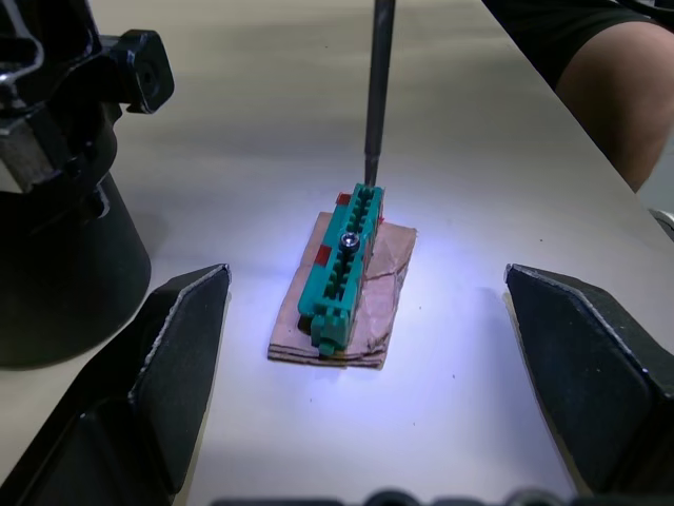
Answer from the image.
Prompt: Measure longest side of the small green connector block. In centimetres, please. Use a full sentence.
Response: Along its longest axis, the small green connector block measures 4.3 centimetres.

Prompt: I need the actual distance from the screwdriver seen at column 375, row 95 to the small green connector block seen at column 329, row 300, not the on-screen one. In centimetres, please. Use a full sentence.
Response: The segment joining the screwdriver seen at column 375, row 95 and the small green connector block seen at column 329, row 300 has a length of 4.3 centimetres.

